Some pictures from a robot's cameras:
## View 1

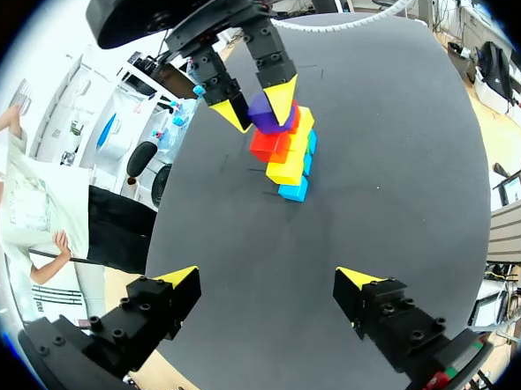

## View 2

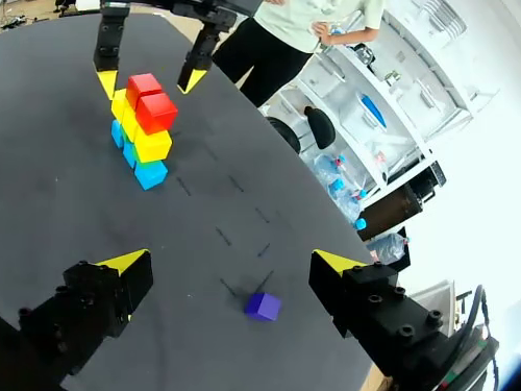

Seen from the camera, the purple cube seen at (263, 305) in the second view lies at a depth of 251 millimetres.
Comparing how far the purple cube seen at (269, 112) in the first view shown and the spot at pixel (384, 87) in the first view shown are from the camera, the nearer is the purple cube seen at (269, 112) in the first view shown.
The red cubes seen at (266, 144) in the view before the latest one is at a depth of 175 millimetres.
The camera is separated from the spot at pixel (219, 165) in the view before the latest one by 362 millimetres.
